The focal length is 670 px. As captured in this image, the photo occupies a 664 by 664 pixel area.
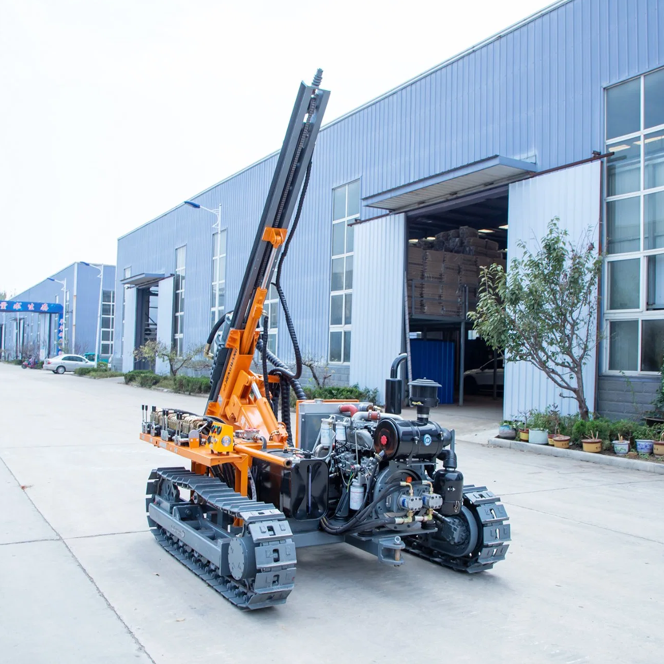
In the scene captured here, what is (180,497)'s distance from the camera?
6612mm

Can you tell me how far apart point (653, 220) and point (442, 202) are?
6111mm

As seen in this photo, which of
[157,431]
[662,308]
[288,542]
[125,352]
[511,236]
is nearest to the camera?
[288,542]

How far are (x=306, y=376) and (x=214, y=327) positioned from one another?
16773mm

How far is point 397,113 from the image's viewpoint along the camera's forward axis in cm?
2082

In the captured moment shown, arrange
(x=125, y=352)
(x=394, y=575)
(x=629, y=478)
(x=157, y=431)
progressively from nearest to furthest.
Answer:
(x=394, y=575) < (x=157, y=431) < (x=629, y=478) < (x=125, y=352)

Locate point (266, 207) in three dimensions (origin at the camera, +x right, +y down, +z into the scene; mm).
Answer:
(-576, -1097, 5920)

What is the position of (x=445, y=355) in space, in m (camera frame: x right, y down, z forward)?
(4.08, 0.86, 24.14)

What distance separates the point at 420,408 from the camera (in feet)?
16.7

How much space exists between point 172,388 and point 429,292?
50.1ft

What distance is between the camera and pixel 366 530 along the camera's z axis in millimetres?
5089

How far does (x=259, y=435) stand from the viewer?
5.76m

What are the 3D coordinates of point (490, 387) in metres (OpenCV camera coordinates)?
(6.93, 2.42, 29.23)

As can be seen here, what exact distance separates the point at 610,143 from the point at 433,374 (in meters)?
11.1

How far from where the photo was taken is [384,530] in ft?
17.1

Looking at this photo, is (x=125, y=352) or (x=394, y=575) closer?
(x=394, y=575)

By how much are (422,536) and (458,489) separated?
1062 millimetres

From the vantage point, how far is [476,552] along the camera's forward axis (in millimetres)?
5444

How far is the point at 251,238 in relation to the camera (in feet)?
96.8

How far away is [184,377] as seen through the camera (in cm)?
3023

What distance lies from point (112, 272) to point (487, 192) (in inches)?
2377

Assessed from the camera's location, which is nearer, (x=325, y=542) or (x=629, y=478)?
(x=325, y=542)

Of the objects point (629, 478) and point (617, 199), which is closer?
point (629, 478)
